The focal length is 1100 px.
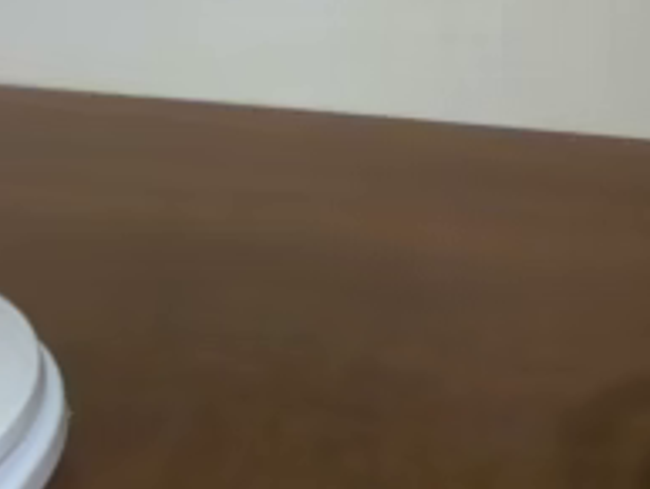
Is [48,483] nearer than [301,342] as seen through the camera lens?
Yes

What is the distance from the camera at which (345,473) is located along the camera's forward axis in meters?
0.371

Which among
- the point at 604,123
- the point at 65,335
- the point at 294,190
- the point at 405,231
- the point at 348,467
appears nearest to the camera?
the point at 348,467

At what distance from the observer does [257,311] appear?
461mm

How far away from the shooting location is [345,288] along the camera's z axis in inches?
18.69

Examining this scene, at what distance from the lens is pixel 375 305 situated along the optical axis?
18.23 inches

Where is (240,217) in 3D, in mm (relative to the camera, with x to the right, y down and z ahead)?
(-37, -12, 534)

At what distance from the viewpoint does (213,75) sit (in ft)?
2.135

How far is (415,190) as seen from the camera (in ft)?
1.819

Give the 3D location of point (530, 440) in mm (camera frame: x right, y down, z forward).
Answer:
(73, 69, 379)

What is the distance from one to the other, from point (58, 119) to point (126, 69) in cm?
5.1

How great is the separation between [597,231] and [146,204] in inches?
8.58

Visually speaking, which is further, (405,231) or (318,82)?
(318,82)

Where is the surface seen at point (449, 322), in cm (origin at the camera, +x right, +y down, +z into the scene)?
(5.2, 3.2, 44.7)

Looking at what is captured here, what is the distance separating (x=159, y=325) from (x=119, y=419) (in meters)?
0.062

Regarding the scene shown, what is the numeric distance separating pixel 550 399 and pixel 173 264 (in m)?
0.184

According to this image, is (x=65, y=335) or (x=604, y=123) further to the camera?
(x=604, y=123)

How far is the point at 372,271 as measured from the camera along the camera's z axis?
1.593 ft

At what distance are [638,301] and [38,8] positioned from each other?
1.272ft

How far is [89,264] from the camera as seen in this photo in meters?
0.500

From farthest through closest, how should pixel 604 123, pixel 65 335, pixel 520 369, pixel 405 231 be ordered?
pixel 604 123
pixel 405 231
pixel 65 335
pixel 520 369

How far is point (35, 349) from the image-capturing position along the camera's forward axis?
0.377m

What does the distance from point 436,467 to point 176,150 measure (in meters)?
0.285
